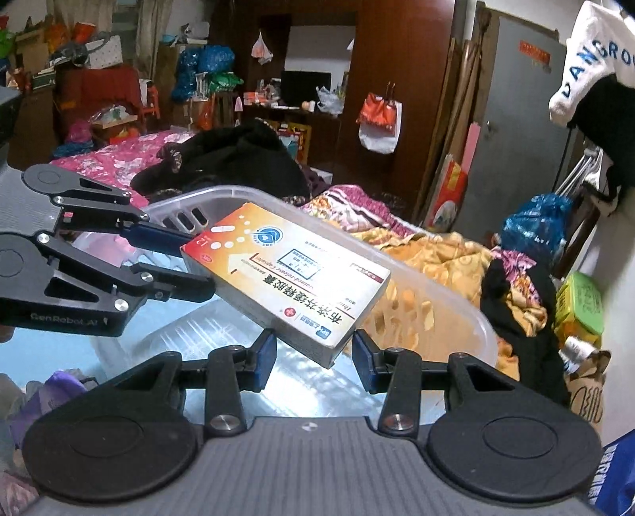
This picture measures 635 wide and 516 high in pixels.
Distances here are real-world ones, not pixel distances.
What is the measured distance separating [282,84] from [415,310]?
310.4cm

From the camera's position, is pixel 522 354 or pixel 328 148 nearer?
pixel 522 354

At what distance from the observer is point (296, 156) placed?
8.240 feet

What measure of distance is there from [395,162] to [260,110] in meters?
1.457

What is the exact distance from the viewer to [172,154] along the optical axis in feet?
3.902

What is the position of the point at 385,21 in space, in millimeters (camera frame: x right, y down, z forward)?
(541, -1870, 1645)

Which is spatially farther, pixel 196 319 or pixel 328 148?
pixel 328 148

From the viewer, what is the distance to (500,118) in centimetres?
177.1

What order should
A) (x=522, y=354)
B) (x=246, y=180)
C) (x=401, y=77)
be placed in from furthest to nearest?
(x=401, y=77) → (x=246, y=180) → (x=522, y=354)

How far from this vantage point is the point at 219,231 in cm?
19.5

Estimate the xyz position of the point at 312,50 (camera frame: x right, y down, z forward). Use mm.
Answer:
(-15, -2257, 2506)

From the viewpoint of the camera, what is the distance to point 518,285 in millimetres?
868

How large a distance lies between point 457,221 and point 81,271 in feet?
8.543

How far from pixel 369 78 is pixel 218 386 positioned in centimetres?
245.9

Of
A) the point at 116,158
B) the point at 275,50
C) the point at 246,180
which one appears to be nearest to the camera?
the point at 246,180

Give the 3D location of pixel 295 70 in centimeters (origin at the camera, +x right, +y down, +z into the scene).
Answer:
(-21.0, -212.5, 271.6)

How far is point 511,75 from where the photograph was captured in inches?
60.84

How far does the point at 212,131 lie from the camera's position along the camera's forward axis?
1.330 metres

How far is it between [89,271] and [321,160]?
260.8 cm

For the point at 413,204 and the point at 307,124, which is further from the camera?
the point at 307,124

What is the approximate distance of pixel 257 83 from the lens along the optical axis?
2.643m

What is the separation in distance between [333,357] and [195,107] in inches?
122.84

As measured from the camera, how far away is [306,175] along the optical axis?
4.589ft
